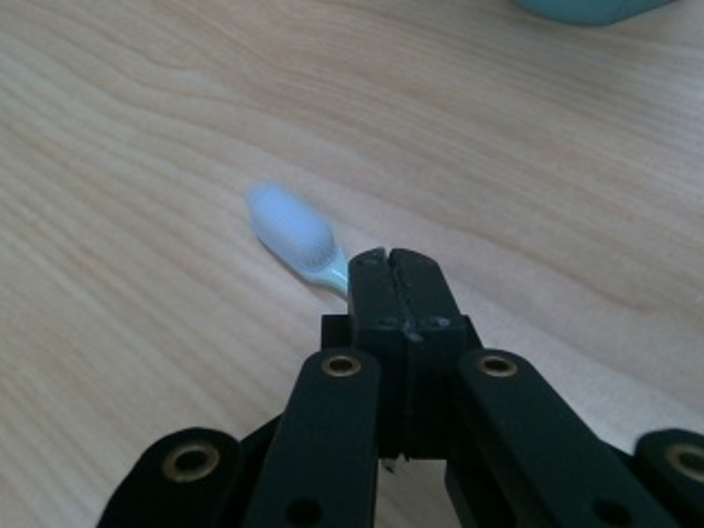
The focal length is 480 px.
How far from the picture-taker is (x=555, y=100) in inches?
5.39

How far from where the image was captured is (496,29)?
151 millimetres

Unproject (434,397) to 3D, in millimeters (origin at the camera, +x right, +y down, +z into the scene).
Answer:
(13, 21, 77)

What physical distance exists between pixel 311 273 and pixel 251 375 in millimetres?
29

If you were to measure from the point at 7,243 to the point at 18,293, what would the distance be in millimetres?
19

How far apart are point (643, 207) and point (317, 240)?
0.082 meters

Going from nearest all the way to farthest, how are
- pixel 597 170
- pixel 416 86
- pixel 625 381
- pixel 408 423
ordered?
pixel 408 423
pixel 625 381
pixel 597 170
pixel 416 86

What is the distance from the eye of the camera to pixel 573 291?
114 mm

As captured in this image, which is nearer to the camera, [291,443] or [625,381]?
[291,443]

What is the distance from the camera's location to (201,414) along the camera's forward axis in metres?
0.113

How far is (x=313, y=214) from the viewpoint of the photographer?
12.8 centimetres

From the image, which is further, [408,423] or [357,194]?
[357,194]

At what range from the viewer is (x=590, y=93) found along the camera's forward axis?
0.136 m

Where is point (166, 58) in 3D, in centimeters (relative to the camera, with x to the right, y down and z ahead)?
(-6.5, -7.2, 16.7)

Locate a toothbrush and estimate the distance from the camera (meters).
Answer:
(298, 238), 0.122 meters

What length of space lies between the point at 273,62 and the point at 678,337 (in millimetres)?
139

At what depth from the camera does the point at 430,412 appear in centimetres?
7.7

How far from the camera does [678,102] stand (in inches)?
5.17
